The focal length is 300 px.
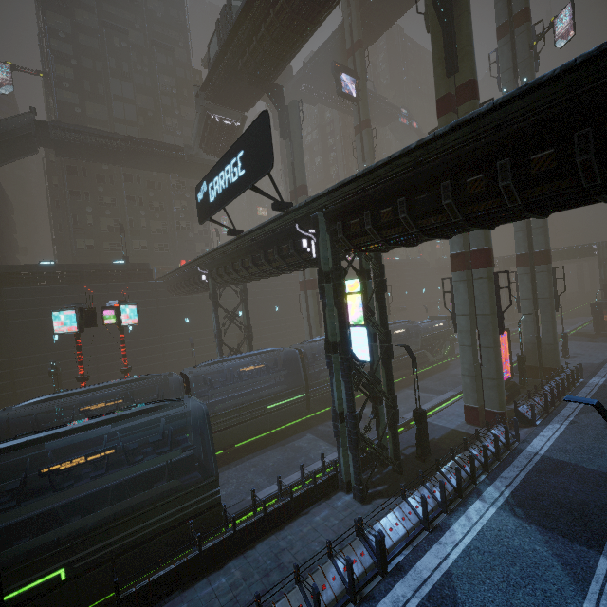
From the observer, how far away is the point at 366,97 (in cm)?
3494

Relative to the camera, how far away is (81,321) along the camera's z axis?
715 inches

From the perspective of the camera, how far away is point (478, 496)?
12055 mm

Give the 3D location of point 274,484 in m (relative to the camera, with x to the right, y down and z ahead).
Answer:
(-1.41, 8.83, 14.84)

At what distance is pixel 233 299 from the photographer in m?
38.3

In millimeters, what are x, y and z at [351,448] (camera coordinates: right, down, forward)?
(1964, 5931, 12445)

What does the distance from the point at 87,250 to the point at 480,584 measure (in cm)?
4521

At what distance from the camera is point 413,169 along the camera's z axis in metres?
8.50

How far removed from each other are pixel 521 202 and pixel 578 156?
131cm

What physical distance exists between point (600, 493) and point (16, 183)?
102 meters

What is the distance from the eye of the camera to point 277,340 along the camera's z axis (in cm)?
4162

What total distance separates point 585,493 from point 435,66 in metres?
22.1

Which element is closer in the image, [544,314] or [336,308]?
[336,308]

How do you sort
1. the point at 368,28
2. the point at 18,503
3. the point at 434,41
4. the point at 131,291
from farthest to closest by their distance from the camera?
the point at 368,28, the point at 131,291, the point at 434,41, the point at 18,503

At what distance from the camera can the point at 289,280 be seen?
4338 cm

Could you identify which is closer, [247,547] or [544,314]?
[247,547]

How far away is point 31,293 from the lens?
2683 cm

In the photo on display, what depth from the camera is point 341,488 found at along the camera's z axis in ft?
43.2

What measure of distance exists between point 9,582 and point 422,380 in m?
30.0

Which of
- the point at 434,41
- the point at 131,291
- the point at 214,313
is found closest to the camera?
the point at 434,41

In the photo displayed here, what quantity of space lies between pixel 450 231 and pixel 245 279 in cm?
1301

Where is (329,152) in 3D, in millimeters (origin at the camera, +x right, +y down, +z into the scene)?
(5801, -33645, 67500)

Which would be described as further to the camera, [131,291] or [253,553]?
[131,291]
